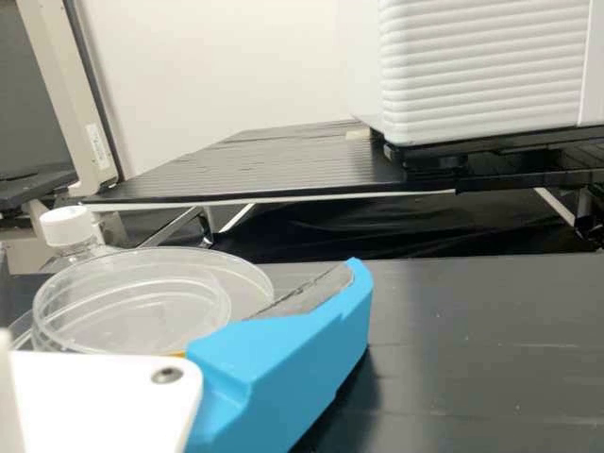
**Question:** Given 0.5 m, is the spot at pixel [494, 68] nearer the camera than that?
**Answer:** Yes

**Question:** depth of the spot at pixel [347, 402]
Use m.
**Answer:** Looks like 0.138 m.

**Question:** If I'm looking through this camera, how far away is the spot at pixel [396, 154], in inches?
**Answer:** I'd estimate 13.6 in.

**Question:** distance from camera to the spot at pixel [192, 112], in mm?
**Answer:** 1166 mm, roughly.

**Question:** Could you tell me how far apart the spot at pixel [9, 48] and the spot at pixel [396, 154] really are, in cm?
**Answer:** My estimate is 127.5 cm.

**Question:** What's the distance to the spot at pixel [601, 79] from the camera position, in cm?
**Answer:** Somewhere near 28.5 cm.

